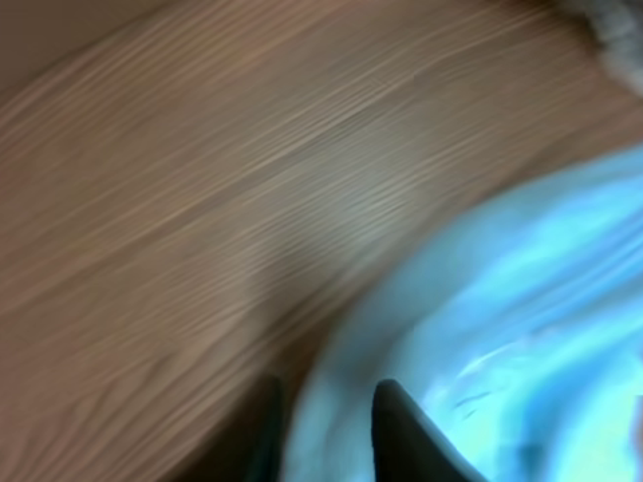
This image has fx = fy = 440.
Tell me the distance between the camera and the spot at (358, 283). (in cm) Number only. 33.9
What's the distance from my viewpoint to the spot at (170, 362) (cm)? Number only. 34.0
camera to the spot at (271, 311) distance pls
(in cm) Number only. 34.0
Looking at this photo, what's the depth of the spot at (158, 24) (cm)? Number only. 36.3
